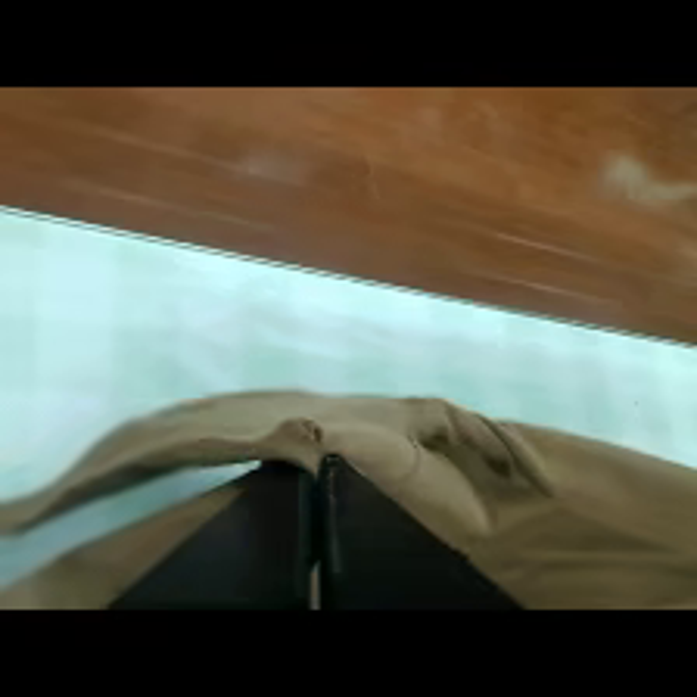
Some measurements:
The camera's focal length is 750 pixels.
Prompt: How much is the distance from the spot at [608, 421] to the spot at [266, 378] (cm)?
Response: 31.2 cm

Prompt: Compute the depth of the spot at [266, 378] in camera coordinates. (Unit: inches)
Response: Roughly 17.6 in.

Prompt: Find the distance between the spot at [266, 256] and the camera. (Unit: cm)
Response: Close to 48.2 cm.

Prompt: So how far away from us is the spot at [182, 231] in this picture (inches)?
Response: The spot at [182, 231] sits about 17.9 in away.

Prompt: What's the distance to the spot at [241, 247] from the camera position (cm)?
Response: It's 47.4 cm away.

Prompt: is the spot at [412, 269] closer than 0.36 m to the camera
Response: nope

